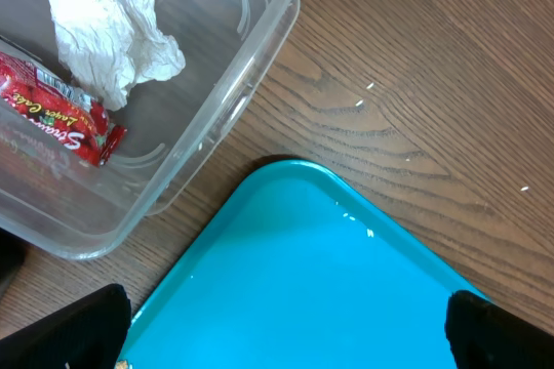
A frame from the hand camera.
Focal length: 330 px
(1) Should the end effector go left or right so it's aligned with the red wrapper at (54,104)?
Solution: That's left.
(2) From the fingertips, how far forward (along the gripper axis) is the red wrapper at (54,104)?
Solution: About 12 cm.
